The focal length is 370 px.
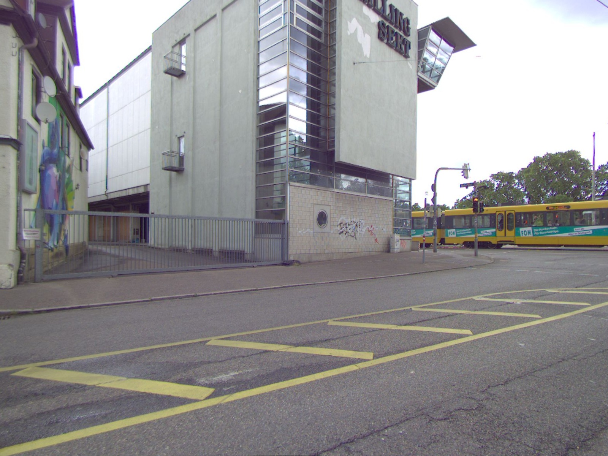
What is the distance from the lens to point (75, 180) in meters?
19.7

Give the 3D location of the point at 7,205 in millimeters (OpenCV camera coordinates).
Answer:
(-7605, -565, 9305)

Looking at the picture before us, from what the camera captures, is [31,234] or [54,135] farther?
[54,135]

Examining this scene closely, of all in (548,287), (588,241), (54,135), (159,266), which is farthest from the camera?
(588,241)

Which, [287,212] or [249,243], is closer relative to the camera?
[287,212]

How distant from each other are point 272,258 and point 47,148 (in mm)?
9638

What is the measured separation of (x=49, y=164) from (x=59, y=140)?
2.62m

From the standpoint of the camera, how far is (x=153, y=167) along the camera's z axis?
26.7 m

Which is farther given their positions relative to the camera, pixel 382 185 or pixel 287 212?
pixel 382 185

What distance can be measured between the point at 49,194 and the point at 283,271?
9.31m

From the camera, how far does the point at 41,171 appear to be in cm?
1255

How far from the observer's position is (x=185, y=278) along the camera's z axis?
11.2 meters

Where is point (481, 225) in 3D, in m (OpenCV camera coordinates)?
(15.23, -0.19, 32.89)

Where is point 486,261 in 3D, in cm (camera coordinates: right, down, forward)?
(819, 145, 1713)

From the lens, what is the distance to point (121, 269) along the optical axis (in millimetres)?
11865

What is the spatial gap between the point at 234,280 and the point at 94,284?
377cm

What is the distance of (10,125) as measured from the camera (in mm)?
9488

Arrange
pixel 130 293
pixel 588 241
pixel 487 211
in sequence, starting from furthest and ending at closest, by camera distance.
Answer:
pixel 487 211 > pixel 588 241 > pixel 130 293

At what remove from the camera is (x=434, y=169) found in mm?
26959

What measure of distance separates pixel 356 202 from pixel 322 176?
2958 mm

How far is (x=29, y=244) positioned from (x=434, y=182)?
2377 centimetres

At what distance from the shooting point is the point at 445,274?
1263 centimetres

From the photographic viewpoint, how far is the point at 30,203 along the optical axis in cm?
1134
